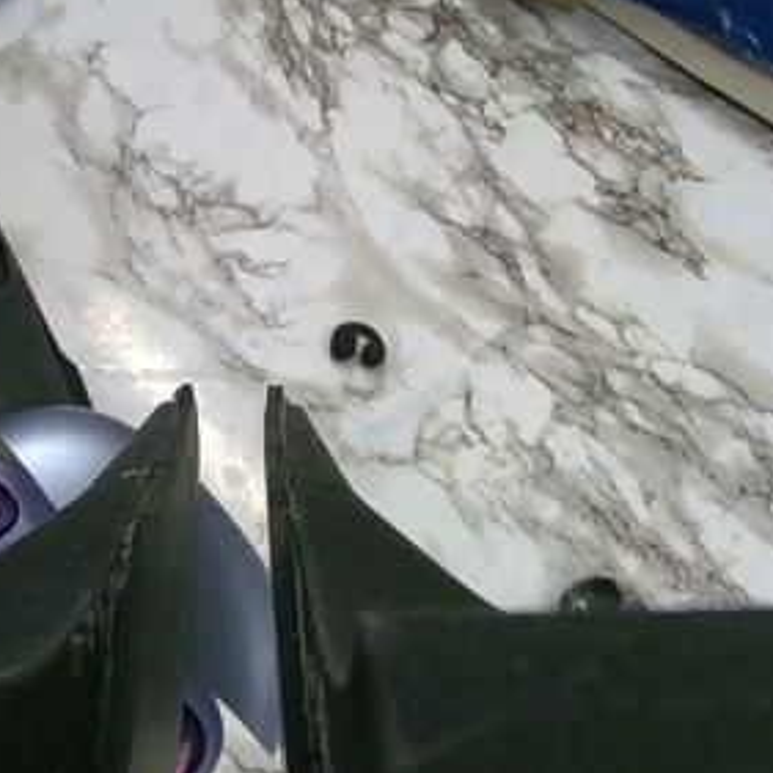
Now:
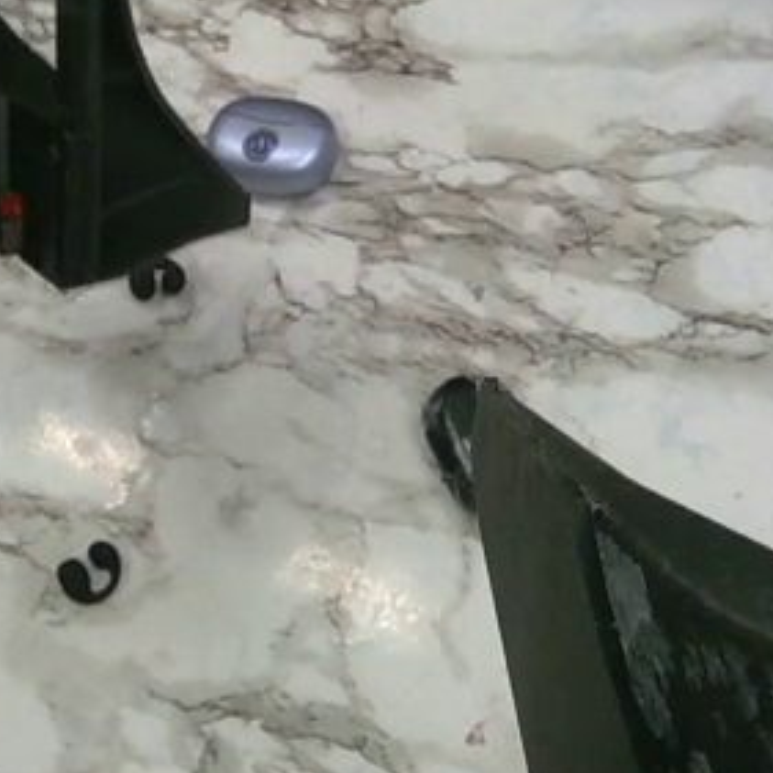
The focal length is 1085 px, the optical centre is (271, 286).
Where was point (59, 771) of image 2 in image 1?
hidden
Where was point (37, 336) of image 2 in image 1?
[224, 348]
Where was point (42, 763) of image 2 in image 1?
hidden
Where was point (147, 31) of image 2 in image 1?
[430, 89]
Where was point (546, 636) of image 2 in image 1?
on the gripper
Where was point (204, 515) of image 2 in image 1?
hidden
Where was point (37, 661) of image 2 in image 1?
hidden
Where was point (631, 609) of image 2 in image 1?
on the gripper
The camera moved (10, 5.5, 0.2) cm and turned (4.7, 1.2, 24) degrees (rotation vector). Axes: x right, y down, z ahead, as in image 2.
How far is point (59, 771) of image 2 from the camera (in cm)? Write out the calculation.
Same point in image 1: hidden, so can't triangulate
Estimated depth ≈ 41.5 cm
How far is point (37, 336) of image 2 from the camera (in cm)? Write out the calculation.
Same point in image 1: (224, 348)
Lens distortion: small
Without the rotation = (224, 348) rotated by (-4.7, -1.2, -24) degrees = (249, 454)
Shift in x = 249 - 37 = 212 px
Pixels from centre = 249 - 271 = -22 px
Depth = (focal length × move right - pixels from centre × move ahead) / shift = (1085 × 10 - (-22) × 0.2) / 212 = (10850 - (-4.4)) / 212 = 10854.4 / 212 = 51.2 cm
